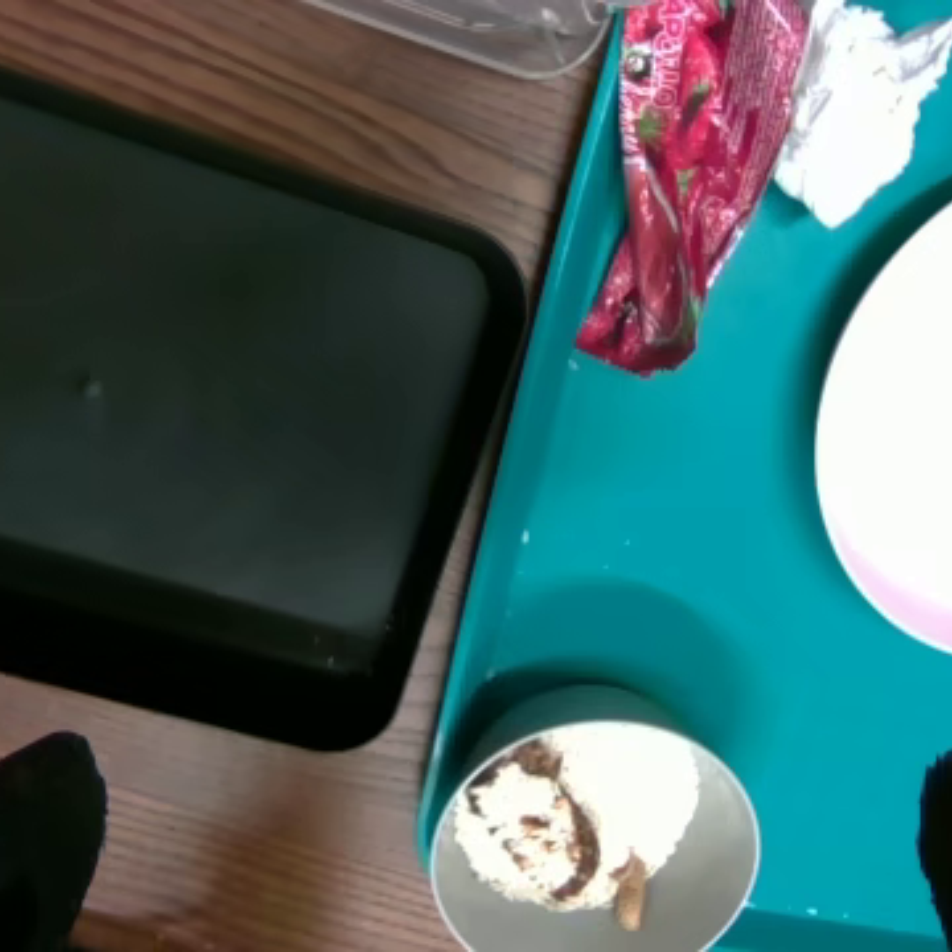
Which way the black tray located at 93,368 moves to reach the white tissue, left or right in the image: right.
The vertical direction in the picture that takes the black tray located at 93,368 to the white tissue is up.
